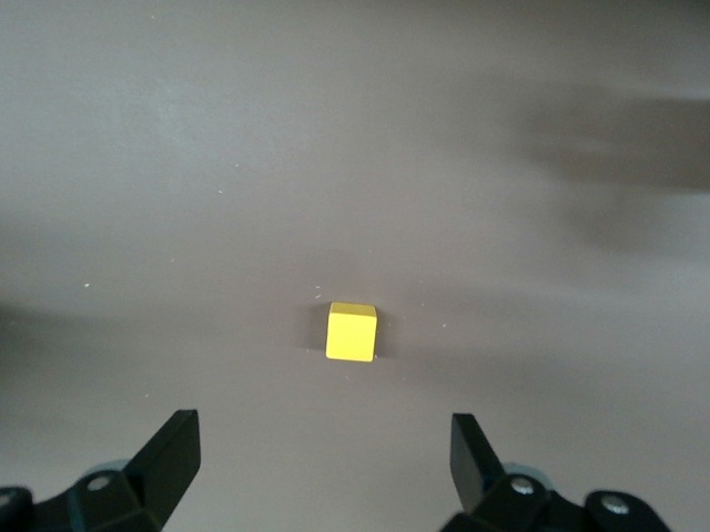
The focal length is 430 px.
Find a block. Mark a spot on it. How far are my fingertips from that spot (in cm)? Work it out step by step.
Where the fingertips would meet: at (329, 423), depth: about 16.4 cm
Block: at (351, 320), depth: about 45.2 cm
Forward = object depth - fingertip depth = 45.2 - 16.4 = 28.8 cm
Right of the fingertips: about 0.4 cm
Down from the fingertips: about -0.4 cm
Straight-line distance = sqrt(forward^2 + right^2 + down^2) = sqrt(28.8^2 + 0.4^2 + (-0.4)^2) = 28.8 cm
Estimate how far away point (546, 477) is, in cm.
52.7
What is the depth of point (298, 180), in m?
0.47
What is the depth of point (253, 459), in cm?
52.8
